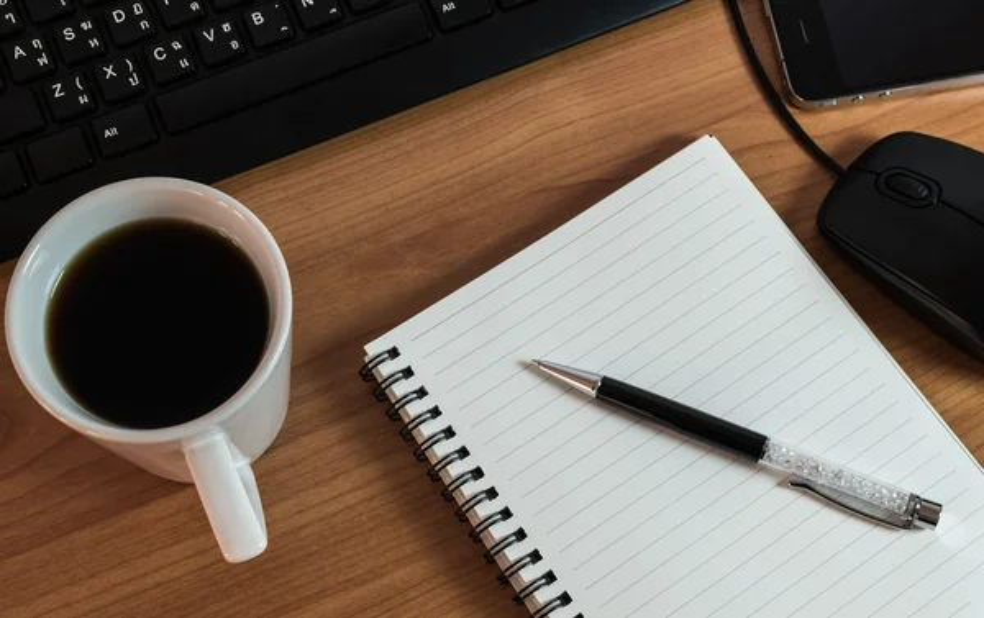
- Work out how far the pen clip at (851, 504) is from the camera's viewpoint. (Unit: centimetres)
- 49.2 cm
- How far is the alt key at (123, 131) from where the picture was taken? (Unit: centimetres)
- 50.1 cm
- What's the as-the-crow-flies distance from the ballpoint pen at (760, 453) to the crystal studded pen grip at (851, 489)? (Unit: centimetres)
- 3.1 cm
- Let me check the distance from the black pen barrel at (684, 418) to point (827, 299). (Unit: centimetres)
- 6.4 cm
